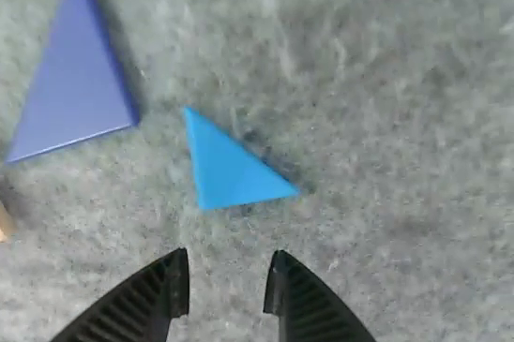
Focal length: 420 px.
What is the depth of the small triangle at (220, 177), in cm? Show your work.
Physical size ≈ 2.4 cm
Opposite edges: (199, 205), (243, 148)
Size in pixels = √((243 - 199)² + (205 - 148)²) = 72 px
Distance = focal length · physical size / size in pixels = 420 · 2.4 / 72 = 14.0 cm
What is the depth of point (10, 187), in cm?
15.5
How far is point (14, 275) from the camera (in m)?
0.166
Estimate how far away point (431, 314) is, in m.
0.164
